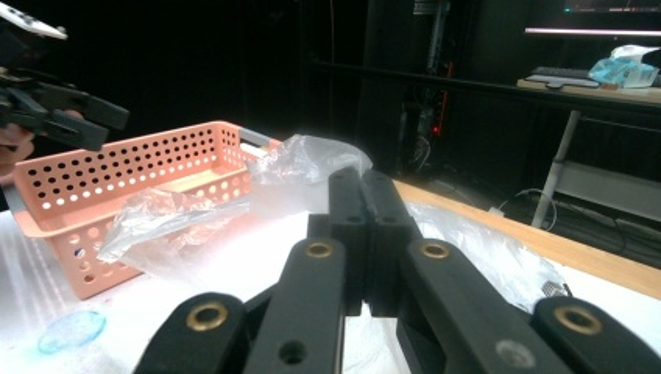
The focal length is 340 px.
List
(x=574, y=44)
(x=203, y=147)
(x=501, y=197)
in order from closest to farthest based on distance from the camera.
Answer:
(x=203, y=147), (x=574, y=44), (x=501, y=197)

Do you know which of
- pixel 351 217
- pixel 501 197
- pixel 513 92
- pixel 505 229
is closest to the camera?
pixel 351 217

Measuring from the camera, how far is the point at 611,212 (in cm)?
156.8

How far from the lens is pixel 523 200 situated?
1648 millimetres

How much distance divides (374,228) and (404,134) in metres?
1.88

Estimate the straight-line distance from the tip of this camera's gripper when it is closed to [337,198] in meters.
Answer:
0.02

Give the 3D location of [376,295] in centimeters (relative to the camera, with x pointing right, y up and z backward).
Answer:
(1.2, -2.7, -8.4)

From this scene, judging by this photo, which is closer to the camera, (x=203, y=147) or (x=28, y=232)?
(x=28, y=232)

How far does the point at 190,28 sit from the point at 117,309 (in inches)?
46.42

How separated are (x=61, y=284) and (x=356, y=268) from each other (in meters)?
0.38

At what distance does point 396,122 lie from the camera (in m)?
1.69

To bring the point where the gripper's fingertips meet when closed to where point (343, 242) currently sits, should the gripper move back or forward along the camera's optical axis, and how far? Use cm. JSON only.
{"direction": "back", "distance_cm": 3.1}

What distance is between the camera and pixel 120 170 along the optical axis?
480 mm

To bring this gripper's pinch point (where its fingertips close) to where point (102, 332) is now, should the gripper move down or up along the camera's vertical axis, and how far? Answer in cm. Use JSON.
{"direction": "down", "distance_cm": 11.5}

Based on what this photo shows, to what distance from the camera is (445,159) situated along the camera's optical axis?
202.6 centimetres

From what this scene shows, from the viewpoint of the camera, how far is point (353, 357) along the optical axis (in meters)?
0.26

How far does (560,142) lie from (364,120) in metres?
0.82

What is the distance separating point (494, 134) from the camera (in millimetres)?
1727

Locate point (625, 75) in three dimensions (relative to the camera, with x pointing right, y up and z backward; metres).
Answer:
(0.864, 0.327, -0.978)

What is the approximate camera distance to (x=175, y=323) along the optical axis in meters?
0.06

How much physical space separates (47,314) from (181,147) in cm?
29.7

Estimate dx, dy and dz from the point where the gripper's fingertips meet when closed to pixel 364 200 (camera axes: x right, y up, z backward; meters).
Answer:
(0.001, 0.005, 0.017)

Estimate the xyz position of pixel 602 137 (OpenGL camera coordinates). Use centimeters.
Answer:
(109.8, 20.1, -134.7)

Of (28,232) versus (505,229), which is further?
(505,229)

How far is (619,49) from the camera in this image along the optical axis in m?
1.03

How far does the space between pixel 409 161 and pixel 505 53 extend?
2.366ft

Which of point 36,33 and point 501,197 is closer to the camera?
point 36,33
